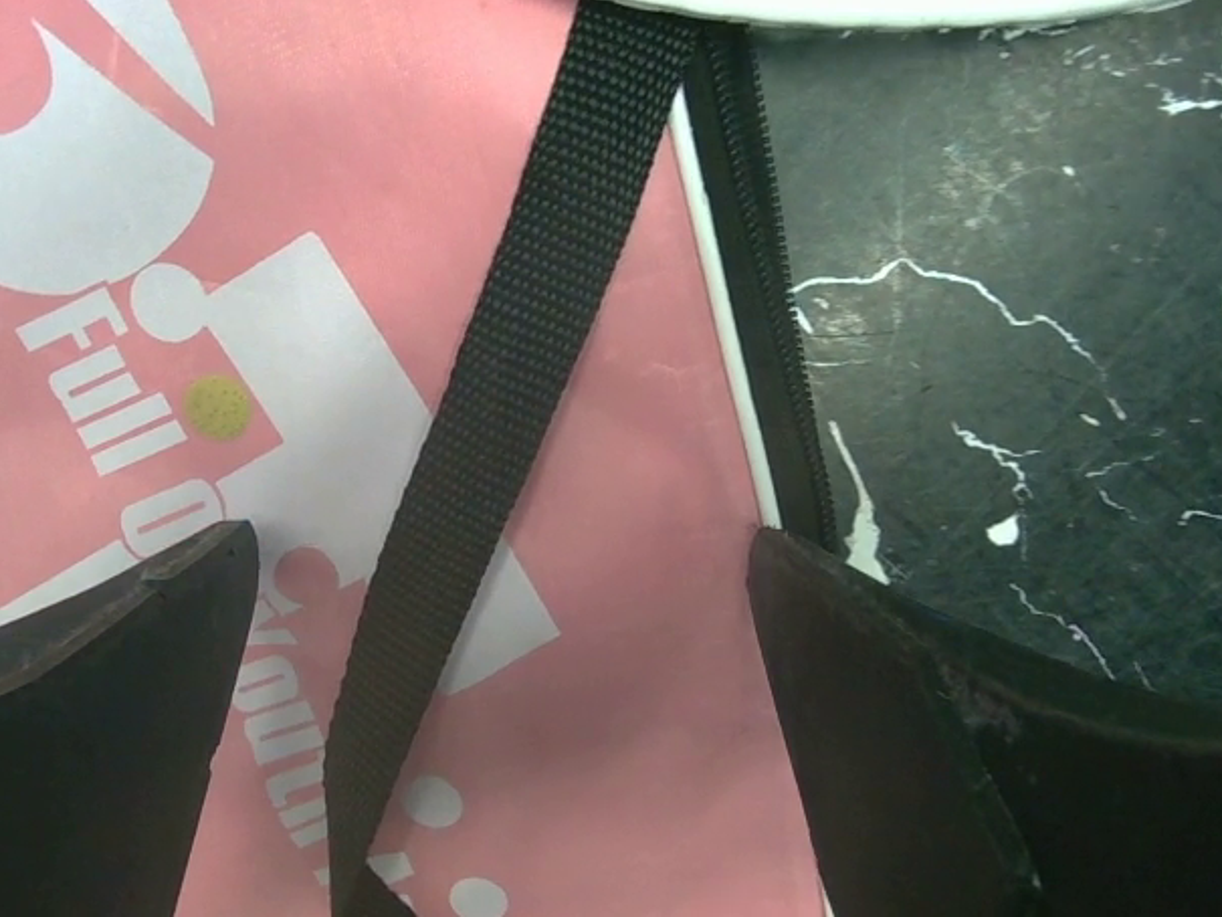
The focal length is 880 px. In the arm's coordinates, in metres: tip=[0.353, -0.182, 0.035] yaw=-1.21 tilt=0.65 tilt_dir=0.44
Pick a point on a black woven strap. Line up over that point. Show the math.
Black woven strap: pixel (627, 49)
Spot straight below the gripper: (504, 526)
Offset right in the image ≈ 0.020 m
Offset up in the image ≈ 0.080 m
Image right, in the arm's axes = (cos(yaw), sin(yaw)) = (cos(-1.21), sin(-1.21)) = (0.353, -0.936)
Image up, in the arm's axes = (-sin(yaw), cos(yaw)) = (0.936, 0.353)
Move = offset right * image right + offset up * image up = 0.020 * (0.353, -0.936) + 0.080 * (0.936, 0.353) = (0.082, 0.010) m
Target = tip + move = (0.353, -0.182) + (0.082, 0.010) = (0.435, -0.172) m
Distance to move = sqrt(0.082^2 + 0.010^2) = 0.083 m
Lined up before the move (within 0.02 m)? 0.083 >= 0.02, so no
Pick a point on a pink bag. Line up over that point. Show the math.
Pink bag: pixel (97, 184)
Spot straight below the gripper: (504, 526)
Offset right in the image ≈ -0.065 m
Offset up in the image ≈ 0.059 m
Image right, in the arm's axes = (cos(yaw), sin(yaw)) = (cos(-1.21), sin(-1.21)) = (0.353, -0.936)
Image up, in the arm's axes = (-sin(yaw), cos(yaw)) = (0.936, 0.353)
Move = offset right * image right + offset up * image up = -0.065 * (0.353, -0.936) + 0.059 * (0.936, 0.353) = (0.032, 0.082) m
Target = tip + move = (0.353, -0.182) + (0.032, 0.082) = (0.385, -0.100) m
Distance to move = sqrt(0.032^2 + 0.082^2) = 0.088 m
Lined up before the move (within 0.02 m)? 0.088 >= 0.02, so no
